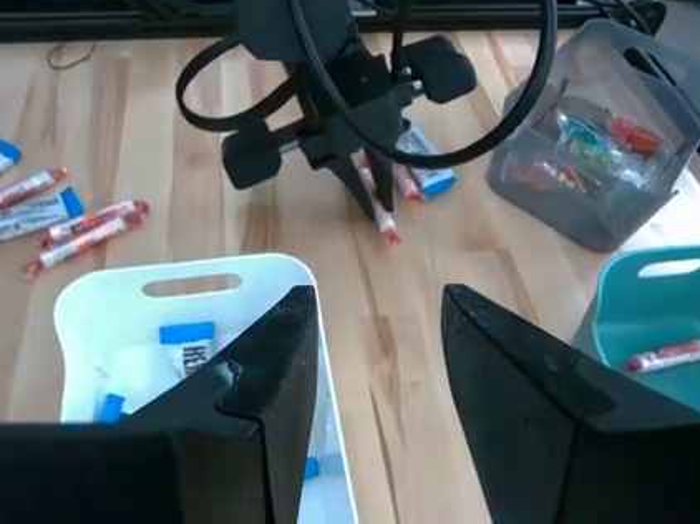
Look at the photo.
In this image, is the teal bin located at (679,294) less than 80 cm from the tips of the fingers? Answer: yes
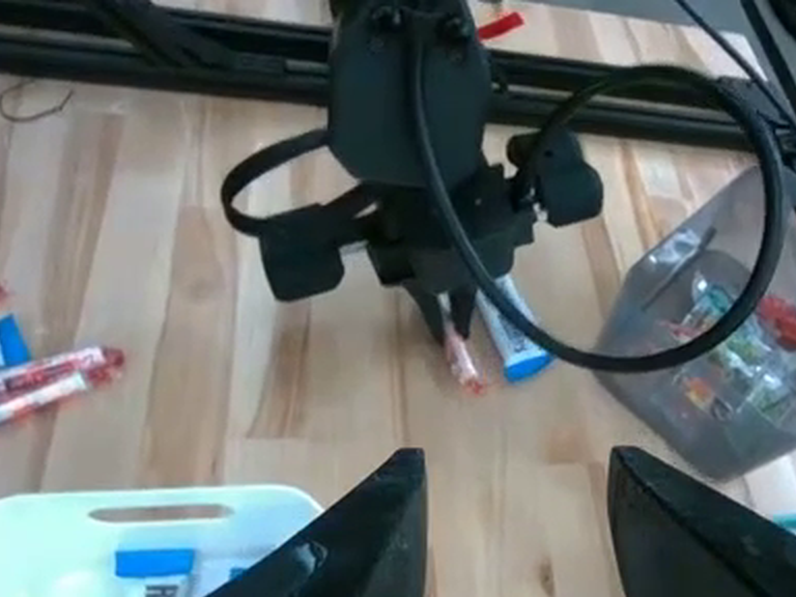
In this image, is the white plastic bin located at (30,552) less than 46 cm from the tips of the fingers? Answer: yes
